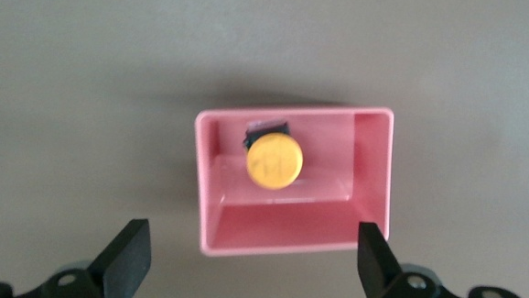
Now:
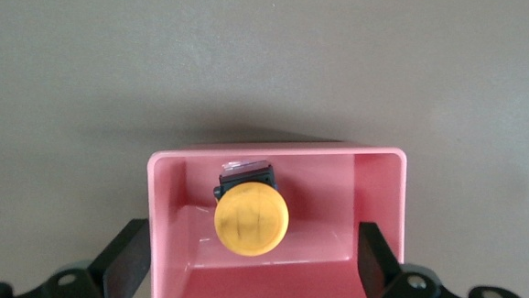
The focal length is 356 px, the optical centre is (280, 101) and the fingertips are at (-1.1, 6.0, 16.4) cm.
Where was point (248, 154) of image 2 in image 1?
[269, 114]
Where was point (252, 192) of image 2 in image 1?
[275, 140]
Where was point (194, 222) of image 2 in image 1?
[225, 168]
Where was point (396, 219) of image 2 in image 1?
[385, 167]
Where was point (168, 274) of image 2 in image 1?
[209, 208]
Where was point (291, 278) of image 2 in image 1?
[302, 211]
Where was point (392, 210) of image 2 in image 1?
[382, 160]
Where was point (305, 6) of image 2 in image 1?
out of view
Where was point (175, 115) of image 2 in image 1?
[208, 82]
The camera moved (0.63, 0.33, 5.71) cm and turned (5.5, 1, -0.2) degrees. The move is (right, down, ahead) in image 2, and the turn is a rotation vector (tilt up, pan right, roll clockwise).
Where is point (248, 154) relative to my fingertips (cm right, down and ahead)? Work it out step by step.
Match in image 1: (269, 114)
Lens distortion: small, but there's too little parallax to triangulate reliably
Depth by eye ≈ 20.0 cm
Right of the camera = (x - centre x) · depth / focal length = (248 - 280) · 20.0 / 356 = -1.8 cm
Down from the camera = (y - centre y) · depth / focal length = (154 - 101) · 20.0 / 356 = 3.0 cm
From the fingertips = (right, down, depth) - fingertips = (-1.8, 3.0, 20.0) - (-1.1, 6.0, 16.4) = (-0.7, -3.0, 3.6) cm
If I closed now, would that point be between the fingertips? no
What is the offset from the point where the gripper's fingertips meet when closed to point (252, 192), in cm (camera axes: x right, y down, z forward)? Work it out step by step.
Match in image 1: (275, 140)
Lens distortion: small
With the camera's turn undone = (275, 140) rotated by (-5.5, -1, 0.2) degrees = (268, 175)
Disparity in y = 175 - 192 = -17 px
Pixels from centre = 175 - 101 = 74 px
Depth = (focal length · move down - pixels from centre · move ahead) / disparity = (356 · 0.33 - 74 · 5.71) / (-17) = (117.48 - 422.54) / (-17) = -305.06 / (-17) = 17.9 cm
Right of the camera = (x - centre x) · depth / focal length = (252 - 280) · 17.9 / 356 = -1.4 cm
Down from the camera = (y - centre y) · depth / focal length = (192 - 101) · 17.9 / 356 = 4.6 cm
From the fingertips = (right, down, depth) - fingertips = (-1.4, 4.6, 17.9) - (-1.1, 6.0, 16.4) = (-0.3, -1.4, 1.5) cm
If I closed now, would that point be between the fingertips? no
